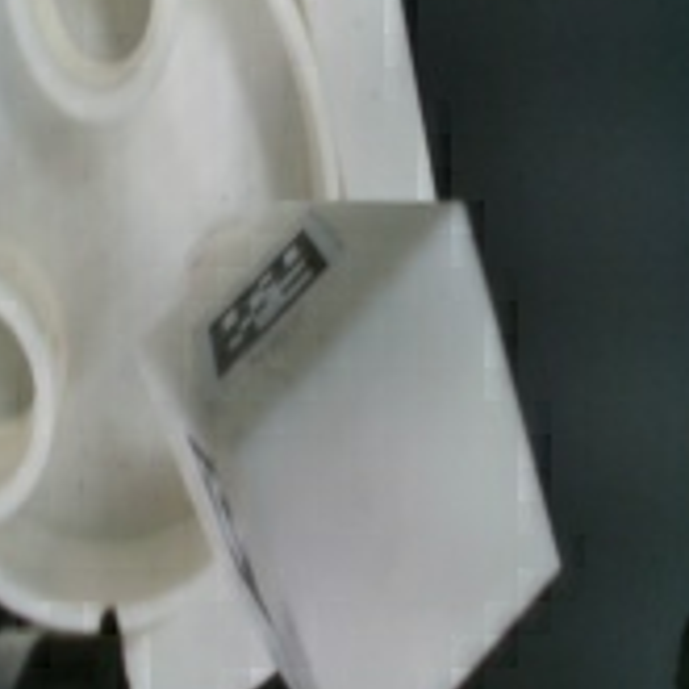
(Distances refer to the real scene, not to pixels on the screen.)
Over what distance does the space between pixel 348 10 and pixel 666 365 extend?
136mm

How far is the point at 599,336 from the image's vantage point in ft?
0.68

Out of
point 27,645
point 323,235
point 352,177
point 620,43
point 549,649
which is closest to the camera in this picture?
point 27,645

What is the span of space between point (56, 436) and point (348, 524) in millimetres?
107

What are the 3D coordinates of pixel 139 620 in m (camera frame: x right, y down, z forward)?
(-0.048, 0.036, 0.156)

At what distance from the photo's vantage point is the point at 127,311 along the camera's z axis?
0.16 metres

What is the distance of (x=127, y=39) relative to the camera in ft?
0.50

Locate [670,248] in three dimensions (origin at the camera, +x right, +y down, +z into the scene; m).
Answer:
(0.104, -0.017, 0.208)

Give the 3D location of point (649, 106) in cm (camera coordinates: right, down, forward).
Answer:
(9.2, -4.0, 19.7)

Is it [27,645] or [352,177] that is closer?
[27,645]

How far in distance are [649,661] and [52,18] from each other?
0.22 metres

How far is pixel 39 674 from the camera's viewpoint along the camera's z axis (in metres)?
0.07

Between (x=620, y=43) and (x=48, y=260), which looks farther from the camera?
(x=620, y=43)

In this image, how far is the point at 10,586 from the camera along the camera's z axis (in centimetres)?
14.7

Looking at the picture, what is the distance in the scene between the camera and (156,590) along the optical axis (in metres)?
0.16

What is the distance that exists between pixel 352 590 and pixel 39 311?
95 mm

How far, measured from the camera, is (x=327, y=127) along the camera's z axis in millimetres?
146

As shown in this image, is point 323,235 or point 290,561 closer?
point 290,561

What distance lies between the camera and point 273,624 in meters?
0.10

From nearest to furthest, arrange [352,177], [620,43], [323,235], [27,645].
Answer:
[27,645], [323,235], [352,177], [620,43]

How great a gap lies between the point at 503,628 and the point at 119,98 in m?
0.10

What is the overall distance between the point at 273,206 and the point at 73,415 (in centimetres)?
5.8

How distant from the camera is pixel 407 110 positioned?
149 mm
